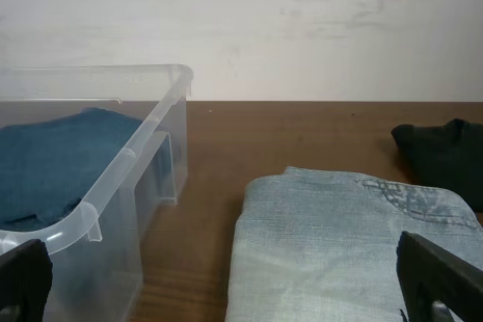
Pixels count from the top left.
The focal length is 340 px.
How far forward along the gripper's pointing direction does the grey jeans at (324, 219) sit relative to the gripper's fingertips in centimeters? Tell me briefly. Answer: The grey jeans: 14.9 cm.
Robot, how far are your fingertips from the teal garment at (6, 181) in centimeters? Tell me briefly. Answer: That's about 31.5 cm.
Is the grey jeans located on the left relative to the gripper in this image? Answer: No
